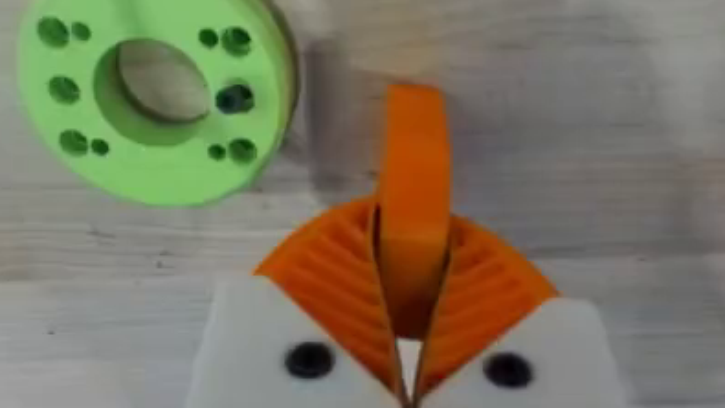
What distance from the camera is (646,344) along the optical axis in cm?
29.8

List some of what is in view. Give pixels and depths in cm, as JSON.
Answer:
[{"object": "disc", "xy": [156, 68], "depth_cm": 23.6}]

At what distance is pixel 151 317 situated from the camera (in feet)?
0.981

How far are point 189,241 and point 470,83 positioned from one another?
13.0 centimetres

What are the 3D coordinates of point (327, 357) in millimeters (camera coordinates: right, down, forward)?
(-7, 32, 143)

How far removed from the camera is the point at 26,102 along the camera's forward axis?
0.226 m

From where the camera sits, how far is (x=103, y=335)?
12.01 inches

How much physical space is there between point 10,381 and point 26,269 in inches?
2.74

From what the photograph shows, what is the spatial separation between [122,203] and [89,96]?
0.189ft

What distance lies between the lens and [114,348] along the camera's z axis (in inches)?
12.16

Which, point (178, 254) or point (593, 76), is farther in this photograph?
point (178, 254)

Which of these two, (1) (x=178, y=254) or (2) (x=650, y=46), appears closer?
(2) (x=650, y=46)

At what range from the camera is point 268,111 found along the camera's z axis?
8.81 inches

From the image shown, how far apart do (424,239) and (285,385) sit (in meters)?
0.062

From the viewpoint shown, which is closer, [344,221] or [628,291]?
[344,221]

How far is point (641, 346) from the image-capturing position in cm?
29.9

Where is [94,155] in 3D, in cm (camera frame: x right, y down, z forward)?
(-9.2, -1.7, 23.4)

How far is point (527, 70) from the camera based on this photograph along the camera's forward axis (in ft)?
0.767
